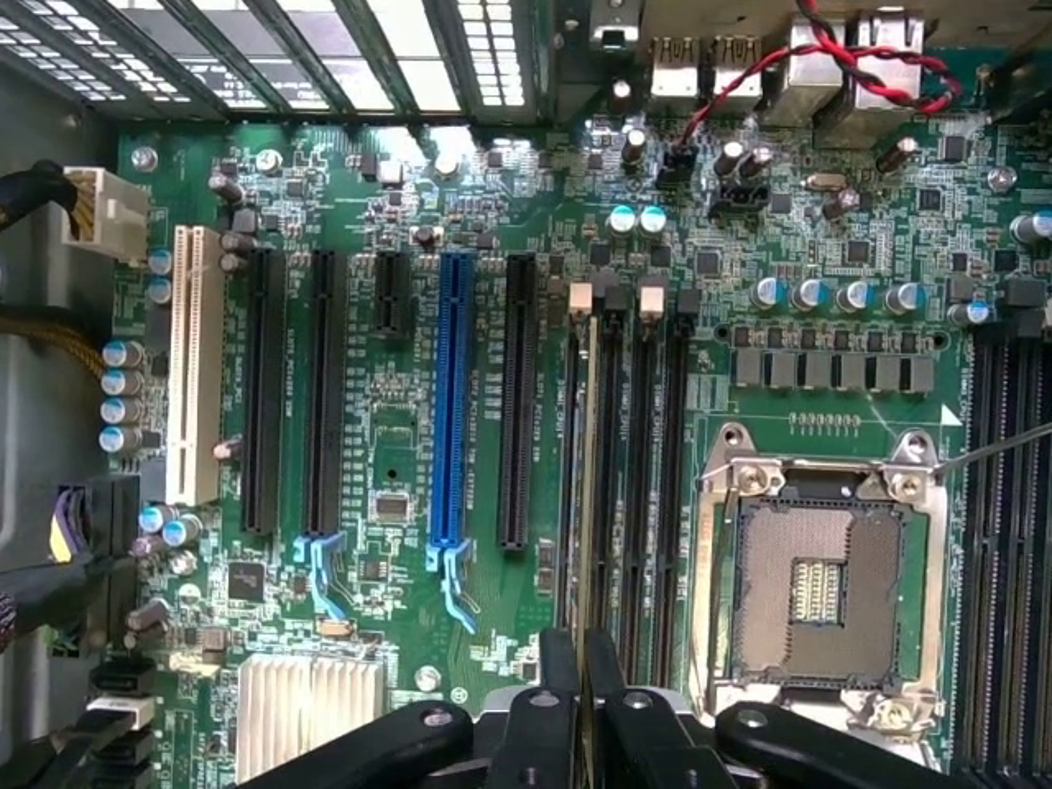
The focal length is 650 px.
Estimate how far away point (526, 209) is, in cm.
20.7
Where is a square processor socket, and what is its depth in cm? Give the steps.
Pixel: (816, 577)
Edge pixels: (812, 685), (822, 500)
Size in the image = √((822 − 812)² + (685 − 500)²) = 185 px
Physical size ≈ 5.8 cm
Distance from the camera = focal length × physical size / size in the image = 650 × 5.8 / 185 = 20.4 cm
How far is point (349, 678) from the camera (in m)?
0.204
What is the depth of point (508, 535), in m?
0.201
